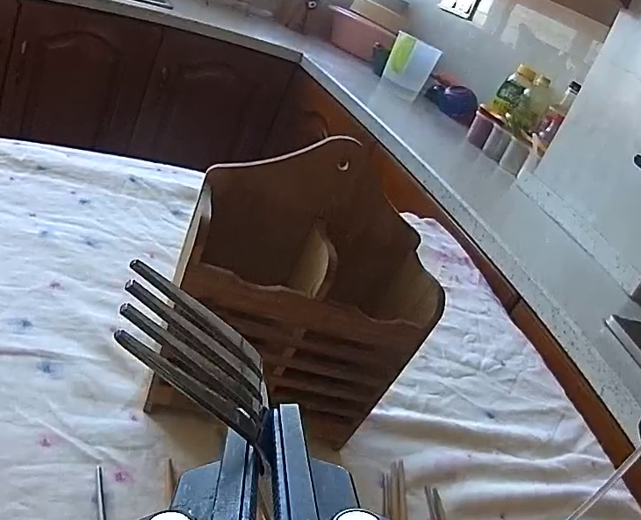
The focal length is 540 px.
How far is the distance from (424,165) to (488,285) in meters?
0.257

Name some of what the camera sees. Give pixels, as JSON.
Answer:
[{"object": "metal fork", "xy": [190, 340]}, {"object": "wooden utensil holder", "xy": [335, 269]}, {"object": "grey counter", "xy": [476, 155]}]

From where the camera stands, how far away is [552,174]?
3.376ft

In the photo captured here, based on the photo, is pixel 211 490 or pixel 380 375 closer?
pixel 211 490

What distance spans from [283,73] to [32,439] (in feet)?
4.070

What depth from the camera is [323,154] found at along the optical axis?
313mm

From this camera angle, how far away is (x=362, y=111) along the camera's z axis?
107.1 centimetres

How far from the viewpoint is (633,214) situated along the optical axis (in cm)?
85.4

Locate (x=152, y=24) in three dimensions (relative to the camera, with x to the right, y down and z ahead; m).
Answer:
(-0.385, -0.565, 1.159)

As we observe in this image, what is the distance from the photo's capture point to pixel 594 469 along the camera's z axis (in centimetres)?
46.9

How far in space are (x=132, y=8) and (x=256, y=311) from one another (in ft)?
3.631

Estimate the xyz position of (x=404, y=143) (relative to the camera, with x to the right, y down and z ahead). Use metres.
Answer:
(0.150, -0.205, 0.937)

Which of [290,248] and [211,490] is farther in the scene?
[290,248]

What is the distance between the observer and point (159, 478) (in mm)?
281

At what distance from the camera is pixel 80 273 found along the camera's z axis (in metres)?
0.391

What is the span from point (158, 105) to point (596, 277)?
1.066m

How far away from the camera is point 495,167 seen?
3.726 feet

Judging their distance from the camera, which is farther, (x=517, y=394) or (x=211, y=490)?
(x=517, y=394)
